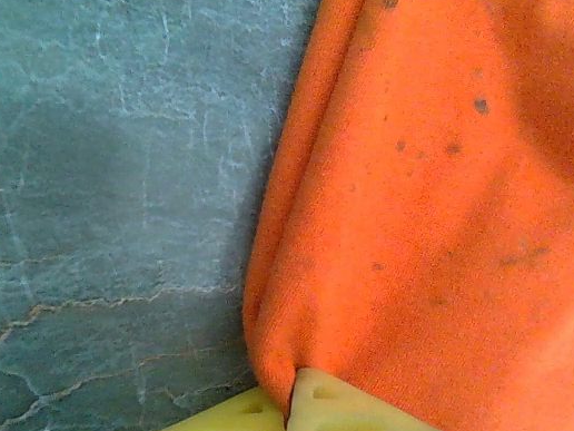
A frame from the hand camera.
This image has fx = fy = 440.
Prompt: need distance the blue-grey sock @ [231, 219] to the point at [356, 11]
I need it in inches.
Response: Not in the image.

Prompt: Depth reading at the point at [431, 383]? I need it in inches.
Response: 4

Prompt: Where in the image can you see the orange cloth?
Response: [455, 189]

